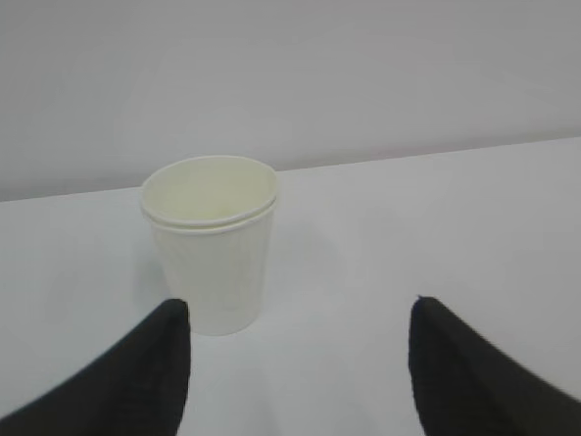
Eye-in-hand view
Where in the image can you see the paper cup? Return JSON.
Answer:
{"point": [212, 243]}
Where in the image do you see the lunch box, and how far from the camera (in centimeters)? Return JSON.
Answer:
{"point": null, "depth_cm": null}
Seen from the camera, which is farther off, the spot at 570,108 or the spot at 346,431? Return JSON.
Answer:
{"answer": "spot at 570,108"}
